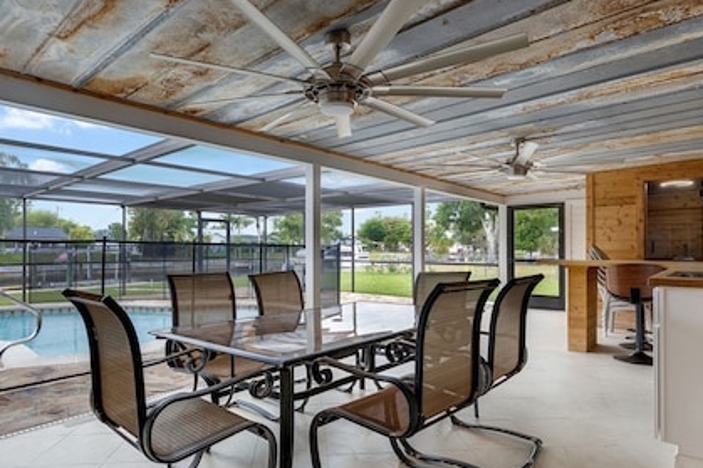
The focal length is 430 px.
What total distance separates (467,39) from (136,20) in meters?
1.68

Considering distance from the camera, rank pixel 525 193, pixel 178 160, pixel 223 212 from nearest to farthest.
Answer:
pixel 178 160 < pixel 525 193 < pixel 223 212

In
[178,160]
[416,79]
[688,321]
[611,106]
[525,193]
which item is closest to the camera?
[688,321]

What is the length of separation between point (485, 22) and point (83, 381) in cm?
399

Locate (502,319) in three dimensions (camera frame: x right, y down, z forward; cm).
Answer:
(79, 46, 231)

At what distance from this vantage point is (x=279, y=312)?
3.23 metres

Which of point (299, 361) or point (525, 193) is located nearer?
point (299, 361)

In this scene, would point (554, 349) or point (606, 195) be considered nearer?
point (554, 349)

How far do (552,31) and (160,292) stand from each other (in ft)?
20.1

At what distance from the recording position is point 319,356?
1.90 metres

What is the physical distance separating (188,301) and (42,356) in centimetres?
316

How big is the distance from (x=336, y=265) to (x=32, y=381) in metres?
5.08

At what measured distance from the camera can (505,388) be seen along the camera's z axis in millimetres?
3601

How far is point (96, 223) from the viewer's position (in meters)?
9.17

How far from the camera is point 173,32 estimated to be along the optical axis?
2.12 m

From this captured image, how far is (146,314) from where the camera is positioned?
6.97 metres

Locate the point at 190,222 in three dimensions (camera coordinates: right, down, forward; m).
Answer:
(-3.98, -0.28, 10.18)

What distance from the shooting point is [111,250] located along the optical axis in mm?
5429

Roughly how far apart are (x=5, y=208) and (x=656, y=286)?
31.7 feet

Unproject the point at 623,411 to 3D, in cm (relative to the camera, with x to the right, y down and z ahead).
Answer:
(190, 126, 312)

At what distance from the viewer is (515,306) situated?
2.37m

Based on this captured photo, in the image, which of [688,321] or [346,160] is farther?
[346,160]

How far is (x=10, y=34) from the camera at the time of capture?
6.76 ft
